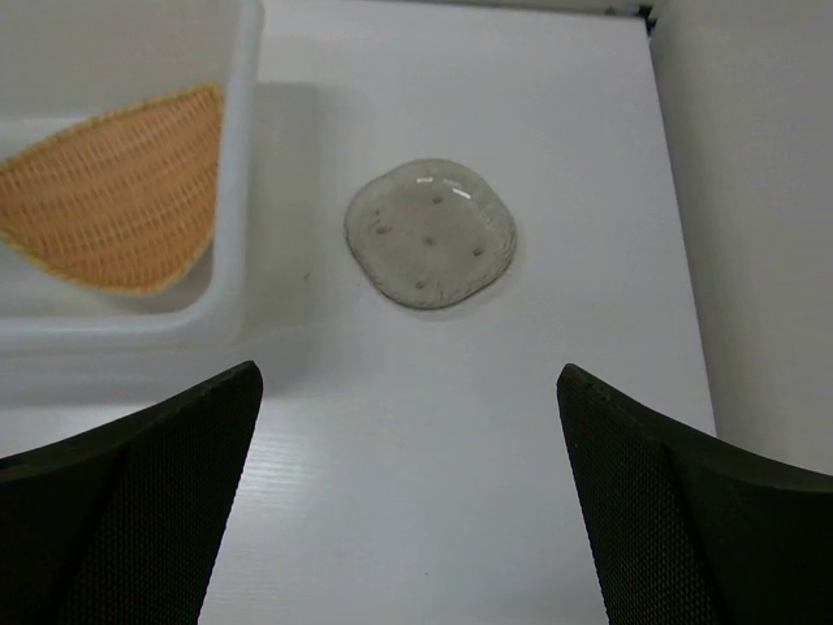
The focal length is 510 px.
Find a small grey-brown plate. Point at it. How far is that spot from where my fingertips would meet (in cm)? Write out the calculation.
Where the fingertips would meet: at (407, 374), depth ~ 14.9 cm
Small grey-brown plate: at (430, 231), depth ~ 46.9 cm
Ahead = object depth - fingertip depth = 46.9 - 14.9 = 32.0 cm
Right of the fingertips ~ 0.8 cm
Down from the fingertips ~ -9.0 cm
Total distance = sqrt(ahead**2 + right**2 + down**2) = sqrt(32.0**2 + 0.8**2 + (-9.0)**2) = 33.3 cm
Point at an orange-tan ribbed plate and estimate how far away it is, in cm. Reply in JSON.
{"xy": [108, 202], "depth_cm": 44.8}
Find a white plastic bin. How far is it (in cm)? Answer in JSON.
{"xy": [80, 59], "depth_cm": 45.0}
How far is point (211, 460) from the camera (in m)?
0.11
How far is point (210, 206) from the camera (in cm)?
43.4
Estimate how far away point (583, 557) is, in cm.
37.6
